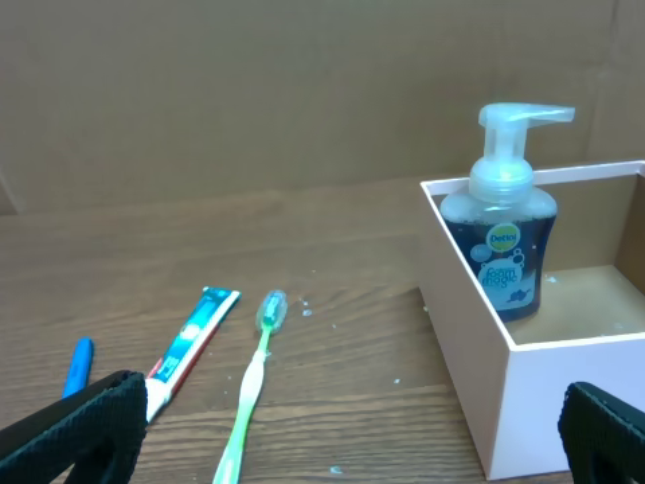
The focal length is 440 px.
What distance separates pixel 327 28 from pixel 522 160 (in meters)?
0.332

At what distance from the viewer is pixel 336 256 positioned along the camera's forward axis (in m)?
0.454

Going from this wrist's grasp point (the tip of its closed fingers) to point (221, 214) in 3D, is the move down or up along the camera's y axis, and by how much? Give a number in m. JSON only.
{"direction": "up", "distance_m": 0.069}

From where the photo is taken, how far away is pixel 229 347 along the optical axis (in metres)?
0.355

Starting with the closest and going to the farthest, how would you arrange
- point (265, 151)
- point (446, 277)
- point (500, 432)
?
1. point (500, 432)
2. point (446, 277)
3. point (265, 151)

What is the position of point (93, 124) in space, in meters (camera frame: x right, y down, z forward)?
(-0.293, -0.151, 0.579)

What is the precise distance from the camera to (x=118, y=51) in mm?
534

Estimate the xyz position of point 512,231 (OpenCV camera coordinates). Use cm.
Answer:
(13.3, -0.7, 29.7)

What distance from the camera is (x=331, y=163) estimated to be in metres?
0.606

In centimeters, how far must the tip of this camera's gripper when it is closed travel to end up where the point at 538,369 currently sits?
13.6

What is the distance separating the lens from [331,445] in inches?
10.54

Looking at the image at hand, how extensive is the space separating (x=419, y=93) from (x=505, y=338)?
43.6cm

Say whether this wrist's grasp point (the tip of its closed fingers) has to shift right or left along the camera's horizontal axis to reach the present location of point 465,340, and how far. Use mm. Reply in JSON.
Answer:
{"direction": "right", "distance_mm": 80}

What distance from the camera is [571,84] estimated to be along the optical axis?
21.63 inches

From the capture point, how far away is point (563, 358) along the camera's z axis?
0.188m

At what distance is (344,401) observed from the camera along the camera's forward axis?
0.295m

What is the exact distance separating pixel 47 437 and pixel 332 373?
0.861ft

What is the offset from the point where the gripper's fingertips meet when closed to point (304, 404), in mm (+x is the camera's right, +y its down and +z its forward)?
(-17, 76, 202)

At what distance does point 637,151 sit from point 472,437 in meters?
0.556

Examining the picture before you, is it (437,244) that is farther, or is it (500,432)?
(437,244)

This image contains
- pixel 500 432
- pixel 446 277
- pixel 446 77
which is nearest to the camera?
pixel 500 432

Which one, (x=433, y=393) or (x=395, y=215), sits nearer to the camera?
(x=433, y=393)

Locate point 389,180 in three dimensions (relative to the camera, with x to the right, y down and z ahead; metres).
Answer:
(0.095, -0.086, 0.611)

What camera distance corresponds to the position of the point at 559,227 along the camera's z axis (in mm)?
360

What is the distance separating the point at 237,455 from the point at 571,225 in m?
0.315

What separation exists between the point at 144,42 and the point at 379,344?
0.448 meters
